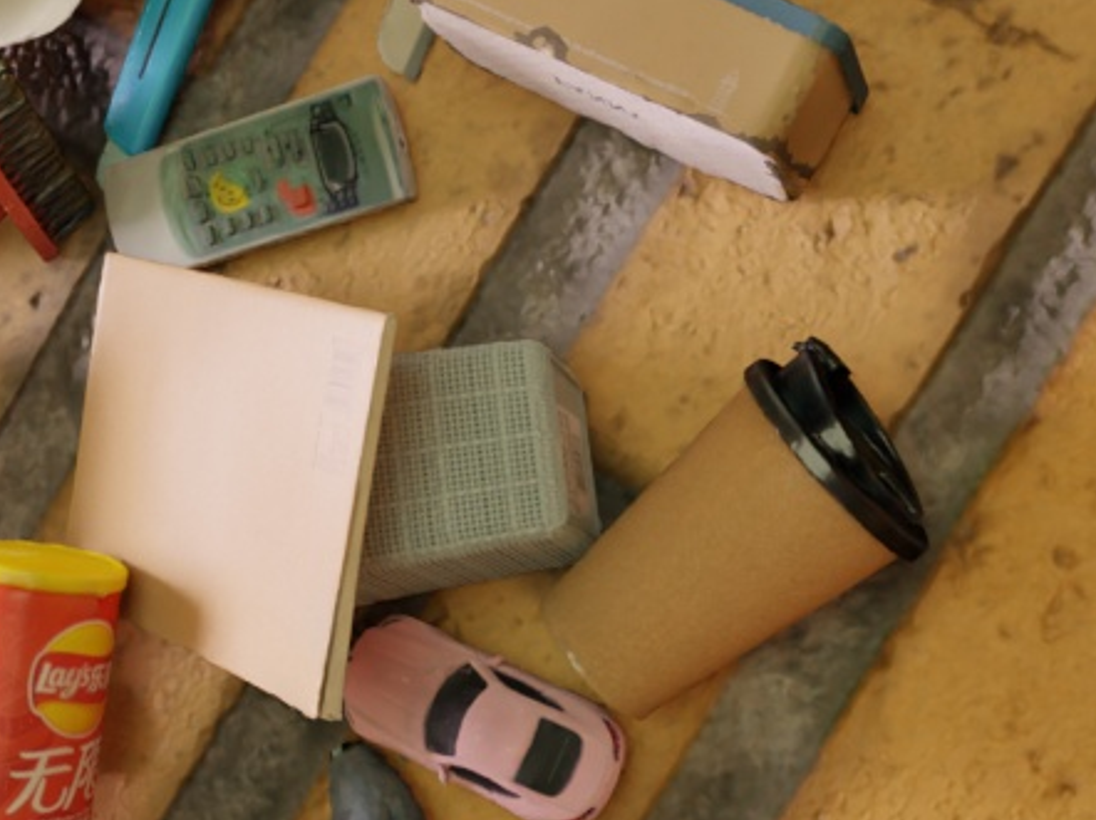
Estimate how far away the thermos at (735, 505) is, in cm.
85.0
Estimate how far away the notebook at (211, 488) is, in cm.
89.9
